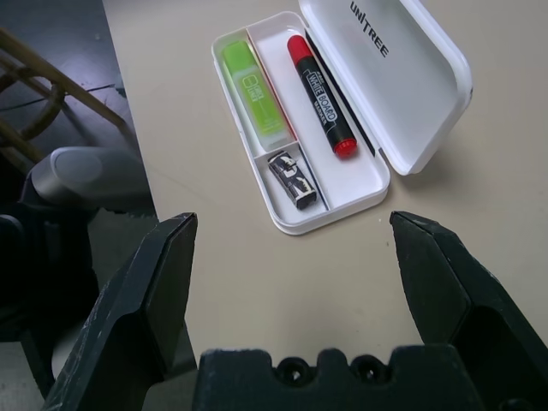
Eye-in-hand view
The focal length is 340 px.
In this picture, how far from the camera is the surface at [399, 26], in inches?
7.4 inches
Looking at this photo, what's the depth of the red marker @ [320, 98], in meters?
0.257 meters
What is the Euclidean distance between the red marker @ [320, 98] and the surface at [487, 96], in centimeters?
12.6 centimeters
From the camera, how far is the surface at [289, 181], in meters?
0.241 meters
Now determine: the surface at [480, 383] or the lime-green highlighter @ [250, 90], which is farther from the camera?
The lime-green highlighter @ [250, 90]
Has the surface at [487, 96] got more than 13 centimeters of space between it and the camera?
Yep
